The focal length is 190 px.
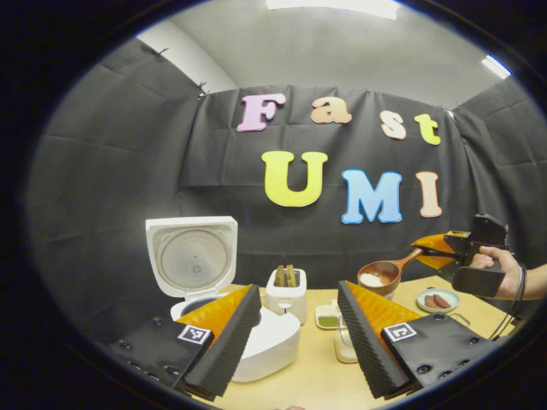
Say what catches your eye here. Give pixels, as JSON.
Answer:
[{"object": "open rice cooker", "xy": [270, 349]}, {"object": "glossy wooden spoon", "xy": [383, 274]}, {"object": "table", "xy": [317, 370]}]

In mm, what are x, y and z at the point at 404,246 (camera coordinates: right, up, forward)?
(742, -270, 820)

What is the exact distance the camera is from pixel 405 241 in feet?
2.688

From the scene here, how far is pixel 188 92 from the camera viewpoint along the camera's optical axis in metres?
0.946

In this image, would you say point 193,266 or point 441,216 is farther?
point 441,216

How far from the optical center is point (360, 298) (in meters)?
0.102

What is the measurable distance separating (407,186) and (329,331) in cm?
93.6

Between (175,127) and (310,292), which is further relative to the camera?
(175,127)

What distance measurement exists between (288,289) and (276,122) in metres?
0.996

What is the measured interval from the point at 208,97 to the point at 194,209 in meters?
0.931

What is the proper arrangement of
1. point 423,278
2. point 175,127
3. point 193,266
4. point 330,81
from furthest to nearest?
point 330,81, point 175,127, point 423,278, point 193,266

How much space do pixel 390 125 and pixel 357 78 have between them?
1.617m

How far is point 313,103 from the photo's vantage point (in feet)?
3.189

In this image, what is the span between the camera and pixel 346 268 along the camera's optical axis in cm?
88.6

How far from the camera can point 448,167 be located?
29.75 inches

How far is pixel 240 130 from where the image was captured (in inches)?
40.43

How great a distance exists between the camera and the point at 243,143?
1013 millimetres

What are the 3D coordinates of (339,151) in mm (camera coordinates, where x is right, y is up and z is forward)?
(366, 345, 934)
